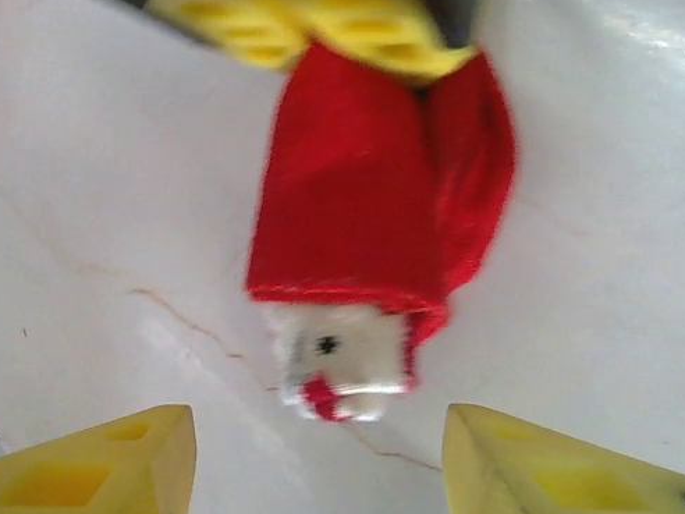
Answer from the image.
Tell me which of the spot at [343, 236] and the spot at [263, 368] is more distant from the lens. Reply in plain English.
The spot at [263, 368].
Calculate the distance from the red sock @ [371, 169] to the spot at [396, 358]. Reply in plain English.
I'd say 3.5 centimetres.
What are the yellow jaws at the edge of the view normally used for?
They are used for gripping and picking things up.
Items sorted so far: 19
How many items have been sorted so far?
19 items
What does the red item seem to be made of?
It seems to be made of soft fabric.
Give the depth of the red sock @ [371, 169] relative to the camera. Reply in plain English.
Roughly 10.2 centimetres from the viewpoint.
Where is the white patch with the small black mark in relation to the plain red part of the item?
The white patch is just below the plain red part in the picture.
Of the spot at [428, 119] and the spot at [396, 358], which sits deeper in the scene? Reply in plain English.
The spot at [428, 119].
